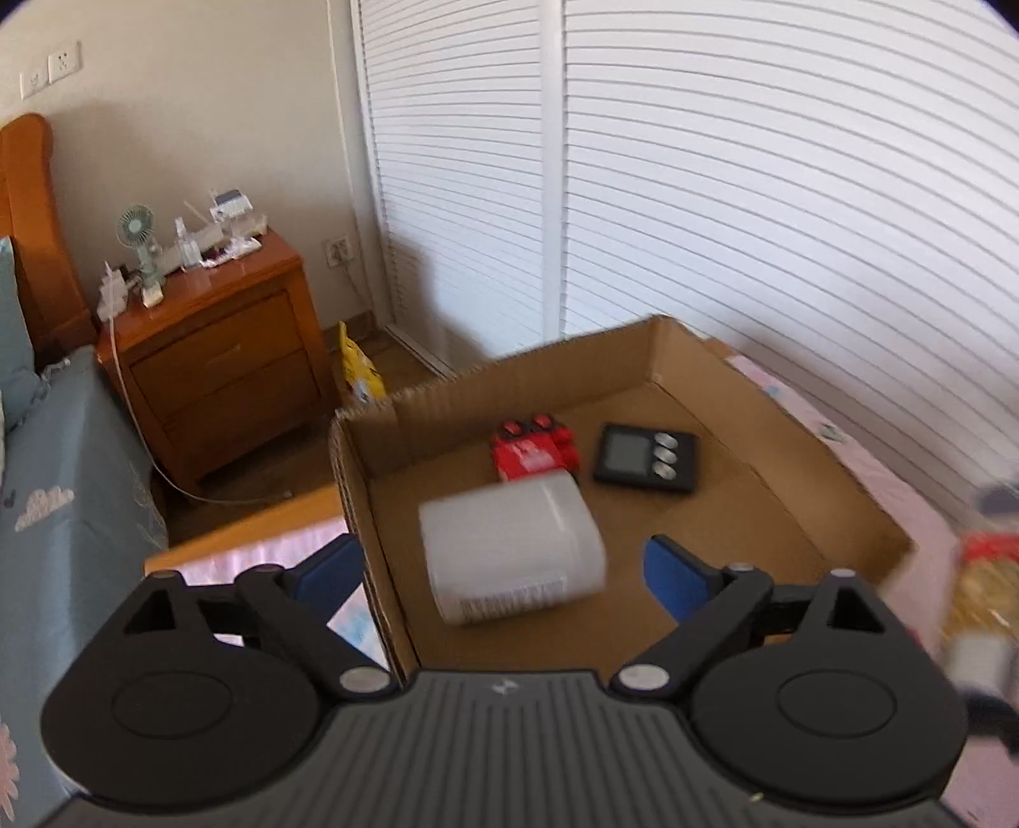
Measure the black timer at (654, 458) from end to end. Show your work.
Actual span ≈ 6.7 cm
Opposite edges: (598, 451), (697, 464)
Apparent span = √((697 - 598)² + (464 - 451)²) = 100 px
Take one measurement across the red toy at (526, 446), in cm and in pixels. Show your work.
Actual span ≈ 5.2 cm
Opposite edges: (492, 450), (573, 442)
Apparent span = √((573 - 492)² + (450 - 442)²) = 81 px
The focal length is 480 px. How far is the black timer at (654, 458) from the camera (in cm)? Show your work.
Depth = focal length × actual span / apparent span = 480 × 6.7 / 100 = 32.2 cm
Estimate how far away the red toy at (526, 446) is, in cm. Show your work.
Depth = focal length × actual span / apparent span = 480 × 5.2 / 81 = 30.8 cm
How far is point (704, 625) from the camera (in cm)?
7.2
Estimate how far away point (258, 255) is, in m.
0.865
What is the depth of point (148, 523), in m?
0.647
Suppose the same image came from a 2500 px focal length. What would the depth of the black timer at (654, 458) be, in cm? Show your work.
Depth = focal length × actual span / apparent span = 2500 × 6.7 / 100 = 167.5 cm
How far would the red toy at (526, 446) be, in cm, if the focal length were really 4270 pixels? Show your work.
Depth = focal length × actual span / apparent span = 4270 × 5.2 / 81 = 274.1 cm
